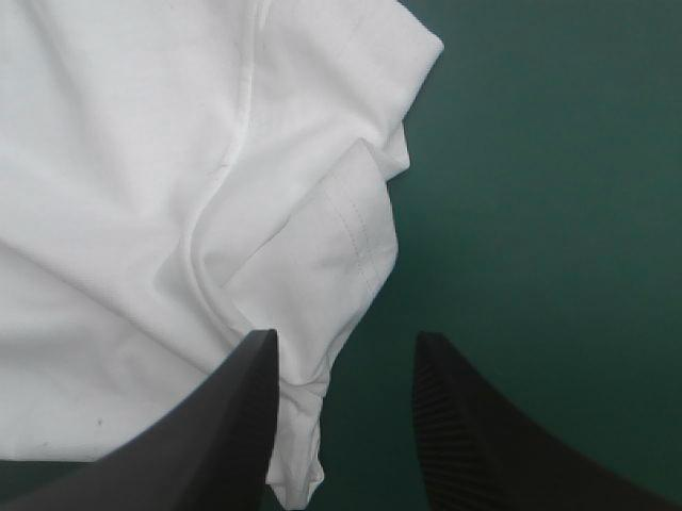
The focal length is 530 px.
What's the remaining forward stroke to the sleeve hem @ (x=342, y=230) (meters)? Just the number.
0.089
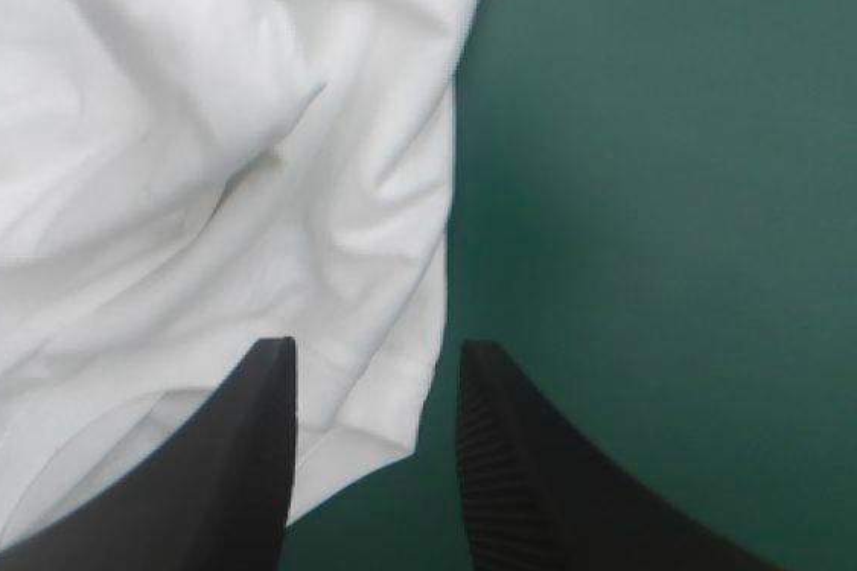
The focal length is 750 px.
What's the remaining forward stroke to the T-shirt @ (x=156, y=171) (meters)? Just the number.
0.111
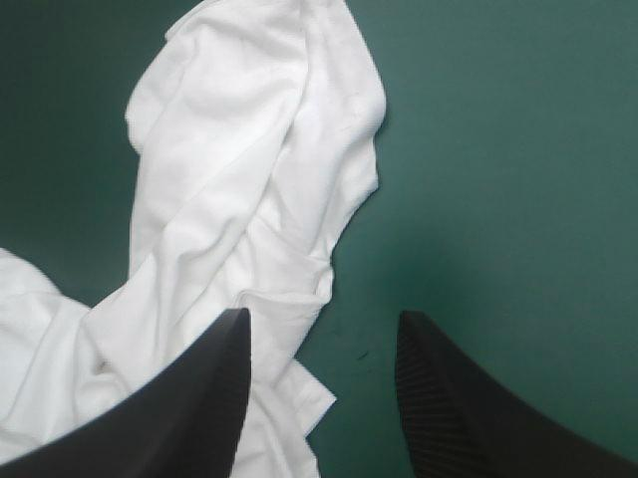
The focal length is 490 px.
What's the remaining forward stroke to the T-shirt @ (x=250, y=180) (meters)? Just the number.
0.201
